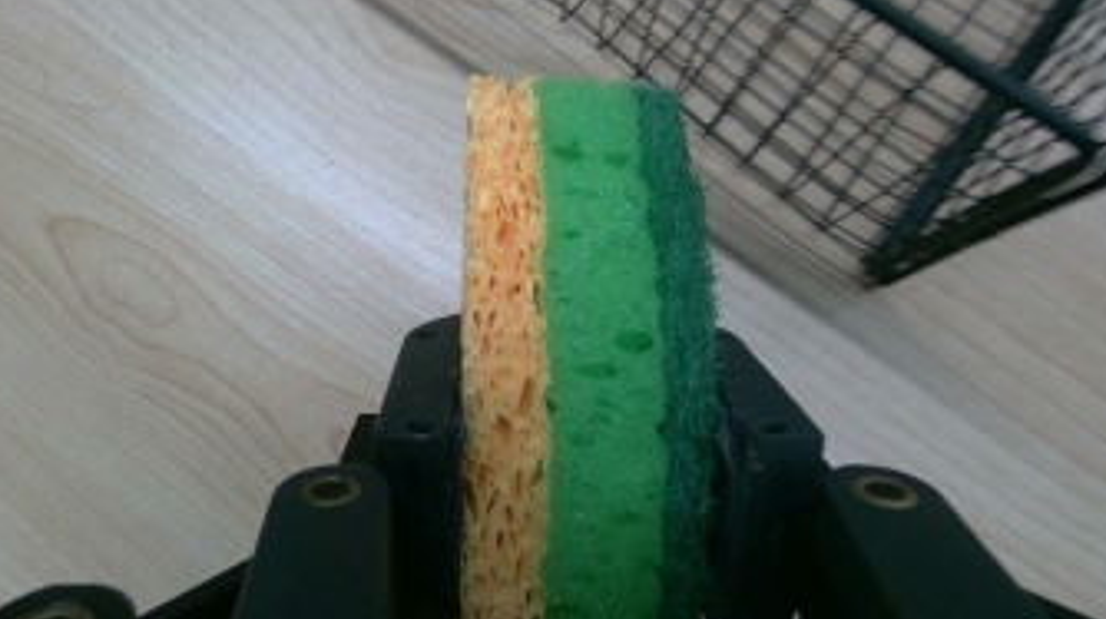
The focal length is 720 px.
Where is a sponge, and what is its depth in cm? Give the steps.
Pixel: (587, 266)
Endpoints: (465, 400), (713, 400)
Size in pixels = 713 - 465 = 248 px
Real size ≈ 2.6 cm
Distance from the camera = focal length * real size / size in pixels = 720 * 2.6 / 248 = 7.5 cm
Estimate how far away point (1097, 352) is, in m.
0.186
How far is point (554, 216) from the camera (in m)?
0.075
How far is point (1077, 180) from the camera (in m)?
0.124
